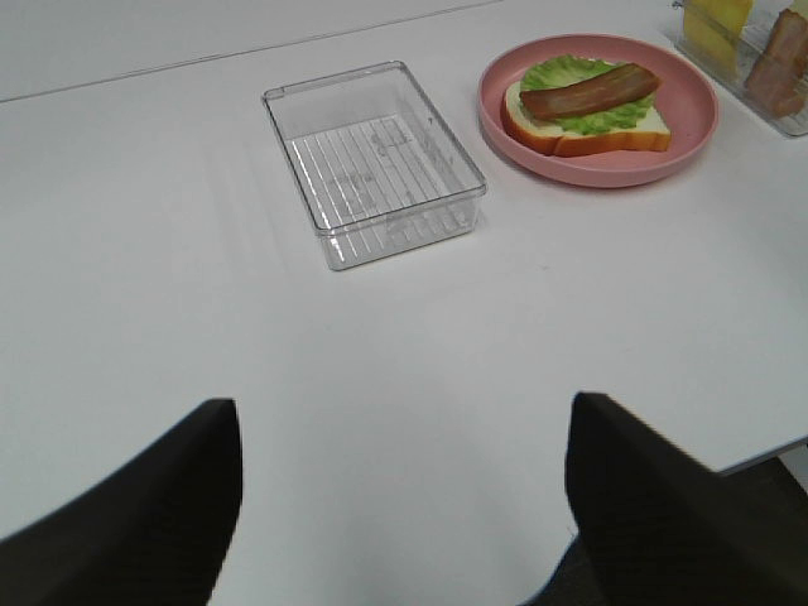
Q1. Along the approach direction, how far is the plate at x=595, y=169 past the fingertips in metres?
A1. ~0.396 meters

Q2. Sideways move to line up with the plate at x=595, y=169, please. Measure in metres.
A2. right 0.161 meters

